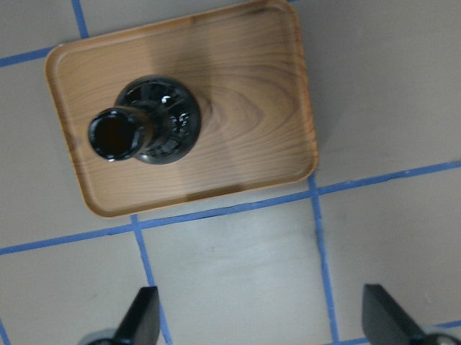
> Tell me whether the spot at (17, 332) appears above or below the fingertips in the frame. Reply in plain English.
In the frame, the spot at (17, 332) is below the fingertips.
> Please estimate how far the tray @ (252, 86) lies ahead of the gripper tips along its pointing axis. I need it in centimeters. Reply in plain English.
Measured along the approach axis, the fingertips are short of the tray @ (252, 86) by 27.2 cm.
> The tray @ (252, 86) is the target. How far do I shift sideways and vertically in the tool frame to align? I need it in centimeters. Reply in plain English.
To center the tray @ (252, 86) on the tool axis, the gripper moves 1.2 cm to the right and 13.9 cm up.
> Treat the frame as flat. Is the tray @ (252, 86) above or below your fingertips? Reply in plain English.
In the frame, the tray @ (252, 86) is above the fingertips.
